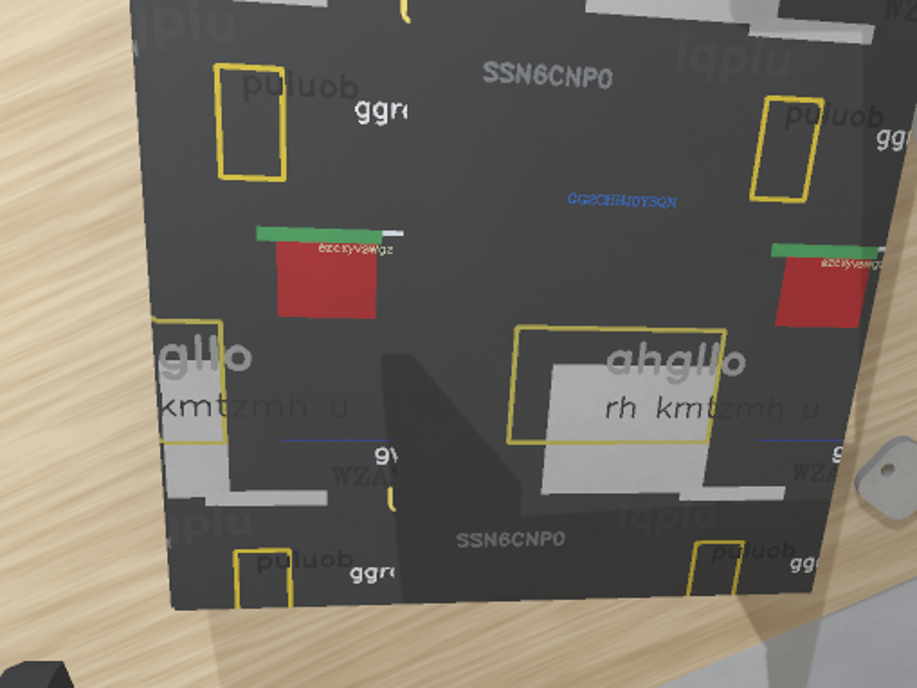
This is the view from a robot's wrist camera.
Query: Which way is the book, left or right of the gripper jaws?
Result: Left
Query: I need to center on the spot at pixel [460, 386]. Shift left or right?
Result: Left
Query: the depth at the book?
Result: 230 mm
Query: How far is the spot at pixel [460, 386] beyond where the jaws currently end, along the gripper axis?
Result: 110 mm
